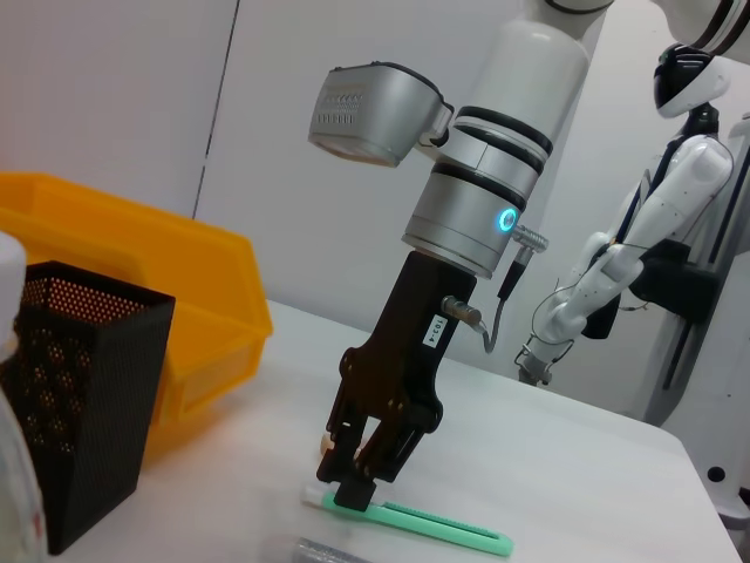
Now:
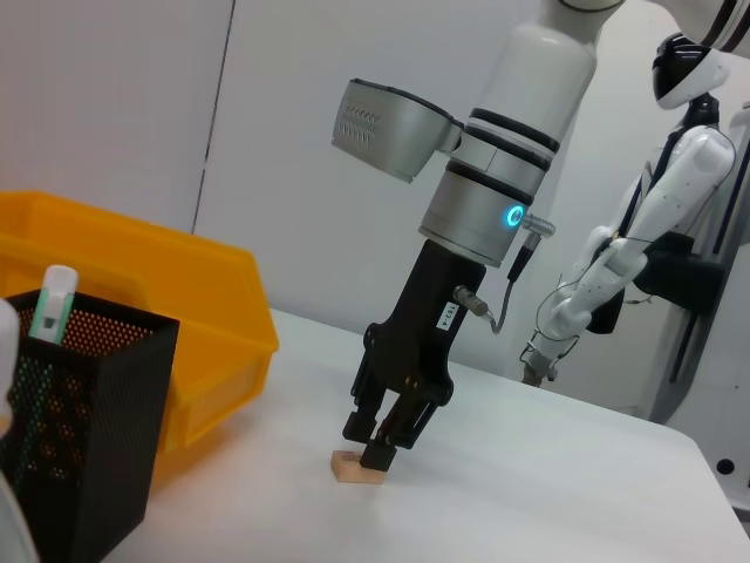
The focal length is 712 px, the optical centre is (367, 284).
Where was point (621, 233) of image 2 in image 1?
[618, 240]
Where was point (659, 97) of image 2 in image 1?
[659, 106]
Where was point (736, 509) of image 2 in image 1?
[723, 516]
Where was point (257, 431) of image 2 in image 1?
[249, 413]
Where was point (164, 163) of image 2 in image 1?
[166, 153]
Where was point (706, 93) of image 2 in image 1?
[706, 102]
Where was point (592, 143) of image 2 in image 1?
[592, 150]
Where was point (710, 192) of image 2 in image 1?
[708, 202]
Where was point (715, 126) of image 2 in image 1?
[714, 135]
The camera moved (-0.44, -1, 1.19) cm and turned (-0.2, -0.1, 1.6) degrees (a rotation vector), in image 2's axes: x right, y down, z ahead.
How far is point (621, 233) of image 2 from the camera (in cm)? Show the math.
In image 1: (618, 240)
Lens distortion: small
Without the rotation = (618, 240) rotated by (0.2, 0.1, -1.6) degrees = (618, 230)
Disparity in x = 618 - 621 = -3 px, too small to triangulate
Depth ~ 192.1 cm
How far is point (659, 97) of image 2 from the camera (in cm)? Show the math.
In image 1: (659, 106)
Lens distortion: small
Without the rotation = (659, 106) rotated by (0.2, 0.1, -1.6) degrees = (656, 95)
Disparity in x = 656 - 659 = -3 px, too small to triangulate
Depth ~ 188.1 cm
